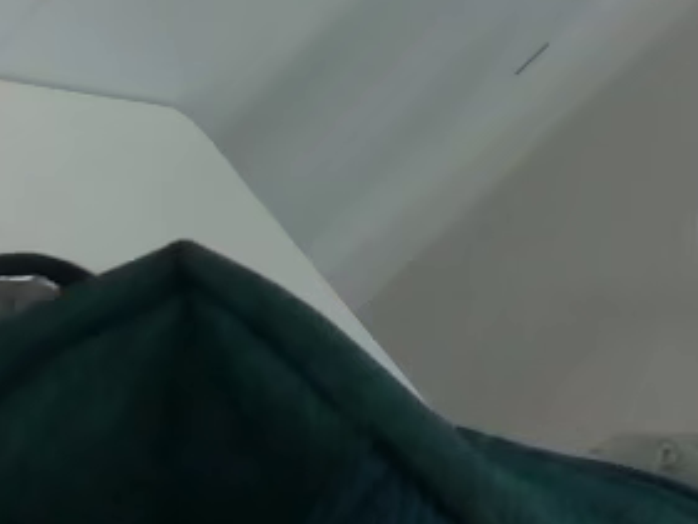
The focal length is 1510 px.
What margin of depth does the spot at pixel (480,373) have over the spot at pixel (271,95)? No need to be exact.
0.8 m.

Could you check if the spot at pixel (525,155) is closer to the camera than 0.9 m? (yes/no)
No.

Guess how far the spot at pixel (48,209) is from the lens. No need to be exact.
0.7 m.

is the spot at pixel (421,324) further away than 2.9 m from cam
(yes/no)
No.

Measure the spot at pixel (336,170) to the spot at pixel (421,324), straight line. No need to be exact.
0.6 m.

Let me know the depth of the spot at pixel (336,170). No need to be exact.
1.3 m.

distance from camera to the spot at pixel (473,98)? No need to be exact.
1.4 m.

